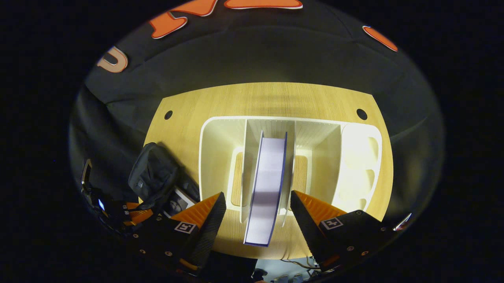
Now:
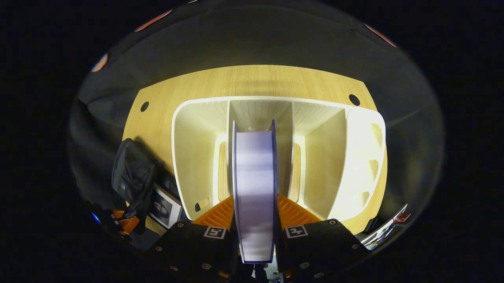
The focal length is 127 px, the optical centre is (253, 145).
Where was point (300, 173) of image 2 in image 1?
[306, 182]
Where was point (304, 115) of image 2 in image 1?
[308, 131]
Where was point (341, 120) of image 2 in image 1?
[339, 135]
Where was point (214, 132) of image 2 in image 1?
[233, 143]
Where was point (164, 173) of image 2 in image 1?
[184, 176]
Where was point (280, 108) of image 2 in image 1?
[288, 124]
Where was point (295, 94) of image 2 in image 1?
[305, 110]
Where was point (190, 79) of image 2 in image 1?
[211, 93]
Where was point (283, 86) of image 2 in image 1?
[295, 103]
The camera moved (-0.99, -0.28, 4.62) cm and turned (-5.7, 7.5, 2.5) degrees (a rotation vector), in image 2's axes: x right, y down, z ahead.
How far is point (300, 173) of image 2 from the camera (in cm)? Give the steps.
Match in image 1: (306, 182)
Lens distortion: too large to triangulate
Depth by eye ≈ 30.1 cm
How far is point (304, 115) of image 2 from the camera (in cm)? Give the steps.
Match in image 1: (308, 131)
Lens distortion: too large to triangulate
Depth by eye ≈ 18.4 cm
